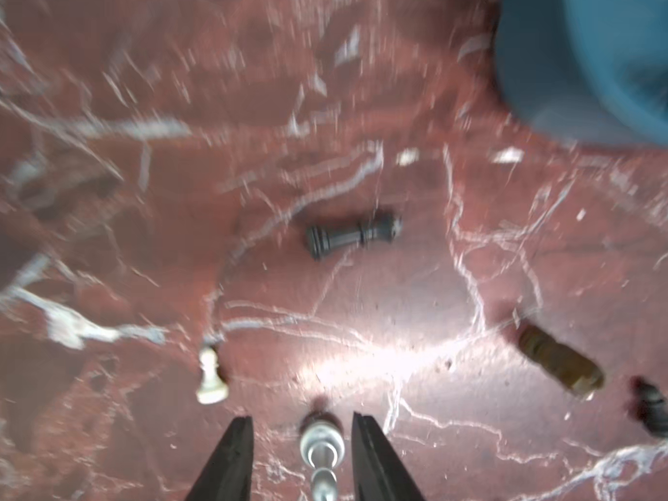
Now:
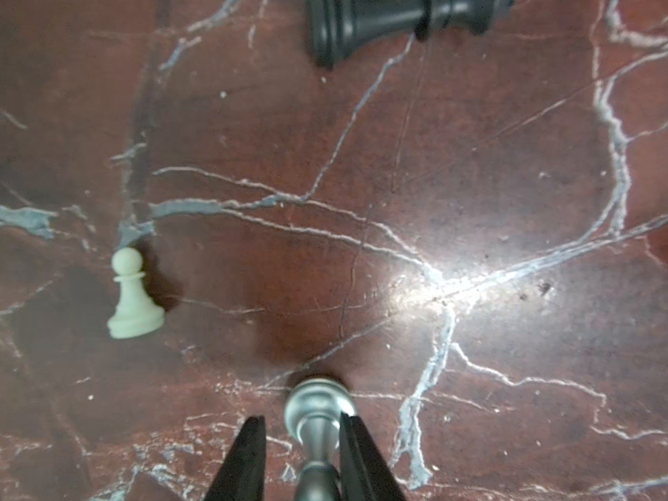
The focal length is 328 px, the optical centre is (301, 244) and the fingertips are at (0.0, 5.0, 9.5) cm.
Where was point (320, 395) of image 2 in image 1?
[322, 431]
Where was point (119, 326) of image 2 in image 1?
[201, 396]
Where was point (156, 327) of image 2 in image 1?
[222, 396]
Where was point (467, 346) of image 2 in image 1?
[410, 402]
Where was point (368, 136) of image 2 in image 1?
[341, 286]
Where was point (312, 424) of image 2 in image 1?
[318, 449]
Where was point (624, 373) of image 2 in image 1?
[507, 417]
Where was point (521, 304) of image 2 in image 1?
[437, 375]
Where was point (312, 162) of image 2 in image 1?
[312, 299]
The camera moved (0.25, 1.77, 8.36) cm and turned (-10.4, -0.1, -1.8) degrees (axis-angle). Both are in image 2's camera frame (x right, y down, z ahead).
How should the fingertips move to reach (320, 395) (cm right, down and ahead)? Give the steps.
Same point in image 1: (322, 431)
Lens distortion: small, but non-square pixels can throw off triangulation
Depth ≈ 10.8 cm
Right of the camera ≈ 0.6 cm
Down from the camera ≈ 4.7 cm
Offset = (right, down, depth) - fingertips = (0.6, 4.7, 10.8) - (0.0, 5.0, 9.5) = (0.6, -0.3, 1.3) cm
Would closing now pinch that exact spot? maybe
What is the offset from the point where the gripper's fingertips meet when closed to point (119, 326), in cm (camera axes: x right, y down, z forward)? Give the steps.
Same point in image 1: (201, 396)
Lens distortion: small
Without the rotation = (201, 396) rotated by (10.4, 0.1, 1.8) degrees = (204, 326)
Shift in x = 204 - 119 = 85 px
Pixels from centre = 204 - 301 = -97 px
Depth = (focal length × move right - pixels from centre × move ahead) / shift = (328 × 0.25 - (-97) × 8.36) / 85 = (82 - (-810.92)) / 85 = 892.92 / 85 = 10.5 cm
Right of the camera = (x - centre x) × depth / focal length = (119 - 301) × 10.5 / 328 = -5.8 cm
Down from the camera = (y - centre y) × depth / focal length = (326 - 244) × 10.5 / 328 = 2.6 cm
Offset = (right, down, depth) - fingertips = (-5.8, 2.6, 10.5) - (0.0, 5.0, 9.5) = (-5.8, -2.4, 1.0) cm
Would closing now pinch that exact spot? no
